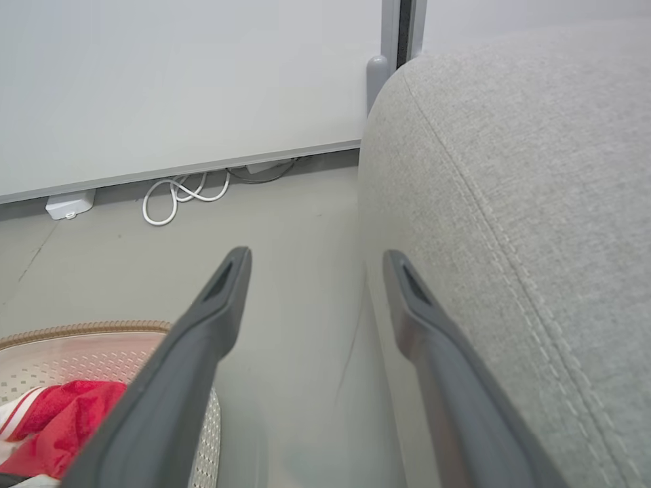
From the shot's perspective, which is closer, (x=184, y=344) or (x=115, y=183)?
(x=184, y=344)

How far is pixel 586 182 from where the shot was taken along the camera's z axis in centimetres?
15.1

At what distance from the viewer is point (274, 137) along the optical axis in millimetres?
664

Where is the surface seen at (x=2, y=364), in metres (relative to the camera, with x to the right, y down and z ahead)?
(-0.367, 0.137, 0.349)

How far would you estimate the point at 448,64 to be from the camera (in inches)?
10.83

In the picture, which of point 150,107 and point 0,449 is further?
point 150,107

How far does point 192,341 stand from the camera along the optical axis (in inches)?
2.78

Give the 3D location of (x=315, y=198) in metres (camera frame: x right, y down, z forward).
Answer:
(-0.023, -0.095, 0.695)

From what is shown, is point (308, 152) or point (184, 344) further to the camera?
point (308, 152)

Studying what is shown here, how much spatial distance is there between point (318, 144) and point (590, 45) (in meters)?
0.50

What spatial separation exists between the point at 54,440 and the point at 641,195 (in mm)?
518

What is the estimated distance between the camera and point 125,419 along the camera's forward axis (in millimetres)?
55

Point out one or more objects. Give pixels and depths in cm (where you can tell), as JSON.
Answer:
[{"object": "seat", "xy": [566, 203], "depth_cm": 14.8}, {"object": "white cable", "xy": [186, 192]}, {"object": "small white box", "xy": [68, 203], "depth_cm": 71.3}]

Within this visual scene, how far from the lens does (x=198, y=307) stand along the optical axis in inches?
3.17

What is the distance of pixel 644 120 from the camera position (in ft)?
0.54

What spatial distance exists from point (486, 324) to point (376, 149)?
19.9 centimetres

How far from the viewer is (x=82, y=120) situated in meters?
0.58
